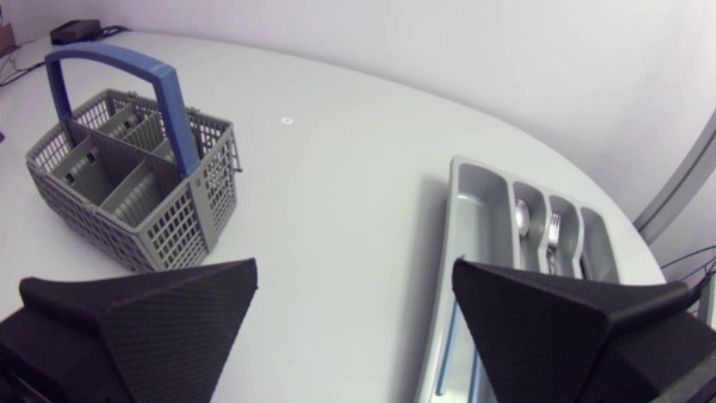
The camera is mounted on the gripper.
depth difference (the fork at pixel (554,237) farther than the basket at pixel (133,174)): 0.172 m.
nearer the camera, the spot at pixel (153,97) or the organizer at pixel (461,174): The organizer at pixel (461,174).
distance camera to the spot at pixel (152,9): 0.675 m.
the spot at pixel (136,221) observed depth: 0.255 m.
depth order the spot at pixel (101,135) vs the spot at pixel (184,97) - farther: The spot at pixel (184,97).
